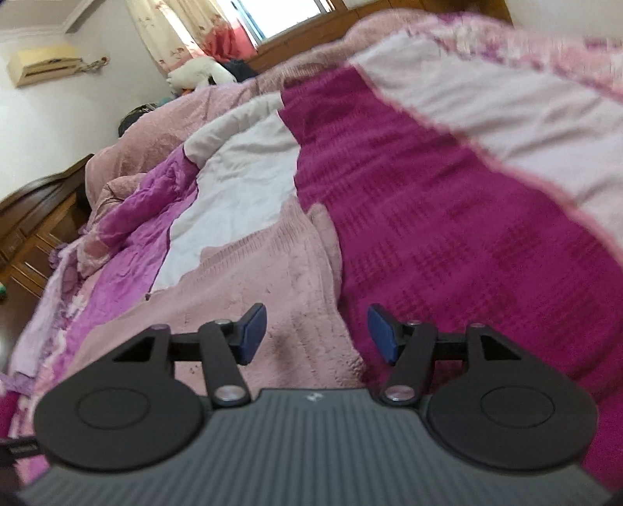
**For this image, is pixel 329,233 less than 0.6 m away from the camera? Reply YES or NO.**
YES

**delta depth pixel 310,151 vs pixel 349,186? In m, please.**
0.172 m

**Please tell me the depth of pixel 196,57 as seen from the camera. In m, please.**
1.971 m

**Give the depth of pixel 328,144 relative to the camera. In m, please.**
0.427 m

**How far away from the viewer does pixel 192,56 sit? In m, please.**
2.031 m

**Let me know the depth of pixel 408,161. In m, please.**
0.266 m

